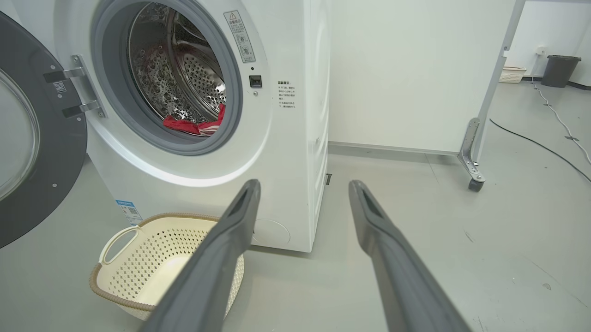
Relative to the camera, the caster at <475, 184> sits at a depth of 31.5 in.
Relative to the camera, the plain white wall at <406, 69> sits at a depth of 30.9 in.
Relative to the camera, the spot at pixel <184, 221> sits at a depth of 22.2 in.
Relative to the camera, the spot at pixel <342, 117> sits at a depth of 37.1 in.
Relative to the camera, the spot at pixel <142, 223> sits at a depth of 21.1 in.
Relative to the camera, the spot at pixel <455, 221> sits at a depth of 27.5 in.
